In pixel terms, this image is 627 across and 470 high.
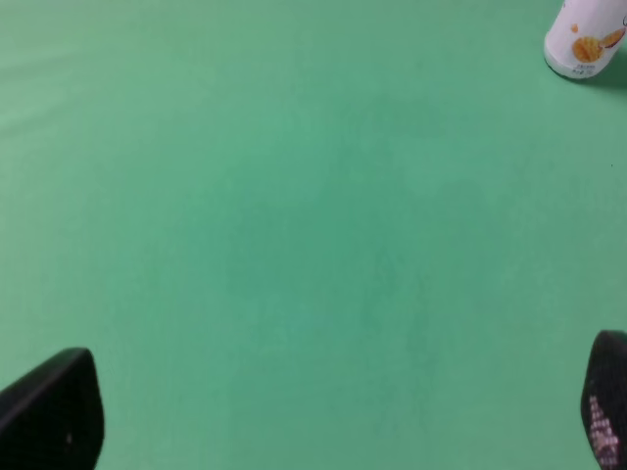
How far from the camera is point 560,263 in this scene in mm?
389

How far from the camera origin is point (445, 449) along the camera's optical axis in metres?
0.332

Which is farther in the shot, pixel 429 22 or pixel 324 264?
pixel 429 22

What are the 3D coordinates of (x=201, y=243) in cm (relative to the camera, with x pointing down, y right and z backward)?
(0.7, -7.1, -38.2)

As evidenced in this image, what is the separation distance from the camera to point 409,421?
33.8cm

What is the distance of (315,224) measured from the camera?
392 mm

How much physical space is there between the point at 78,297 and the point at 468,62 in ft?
1.080

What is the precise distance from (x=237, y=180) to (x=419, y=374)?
17.3 cm

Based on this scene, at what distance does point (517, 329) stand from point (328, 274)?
0.120m

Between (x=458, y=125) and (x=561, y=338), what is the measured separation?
0.165 meters

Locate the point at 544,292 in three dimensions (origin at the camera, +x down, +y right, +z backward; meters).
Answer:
(0.038, 0.146, -0.379)

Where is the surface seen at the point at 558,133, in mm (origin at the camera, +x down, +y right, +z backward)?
(-72, 179, -438)

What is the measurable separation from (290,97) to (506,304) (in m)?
0.210

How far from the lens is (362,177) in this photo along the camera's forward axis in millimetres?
411

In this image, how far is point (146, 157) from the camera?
0.410 m

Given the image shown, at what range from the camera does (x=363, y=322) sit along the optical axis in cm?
36.3

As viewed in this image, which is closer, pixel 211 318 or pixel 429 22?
pixel 211 318

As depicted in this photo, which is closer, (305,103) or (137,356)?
(137,356)

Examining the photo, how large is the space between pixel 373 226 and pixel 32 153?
0.770 feet

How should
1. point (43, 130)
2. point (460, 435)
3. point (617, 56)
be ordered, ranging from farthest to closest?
1. point (617, 56)
2. point (43, 130)
3. point (460, 435)

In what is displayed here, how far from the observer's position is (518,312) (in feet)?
1.220

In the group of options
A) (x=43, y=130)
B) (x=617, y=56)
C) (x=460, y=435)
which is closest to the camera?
(x=460, y=435)

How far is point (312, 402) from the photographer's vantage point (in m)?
0.340
